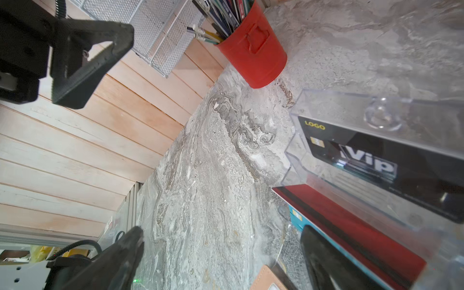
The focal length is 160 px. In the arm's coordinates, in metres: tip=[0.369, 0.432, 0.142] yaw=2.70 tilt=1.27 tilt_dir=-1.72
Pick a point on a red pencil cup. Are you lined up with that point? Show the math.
Red pencil cup: at (252, 48)
Where the gripper would land, going straight down: (306, 258)
Offset right in the picture ≈ 0.027 m (measured parallel to the ground, though from here the point appears left of the landing spot)
Offset up in the picture ≈ 0.273 m
Picture right, in the arm's axes = (cos(yaw), sin(yaw)) = (cos(2.70), sin(2.70)) = (-0.904, 0.427)
Picture up, in the arm's axes = (-sin(yaw), cos(yaw)) = (-0.427, -0.904)
Move = offset right * picture right + offset up * picture up = 0.027 * (-0.904, 0.427) + 0.273 * (-0.427, -0.904) = (-0.141, -0.235) m
Target = tip + move = (0.369, 0.432) + (-0.141, -0.235) = (0.228, 0.197) m
Distance to move = sqrt((-0.141)^2 + (-0.235)^2) = 0.274 m
Lined up (within 0.02 m)? 0.274 >= 0.02, so no
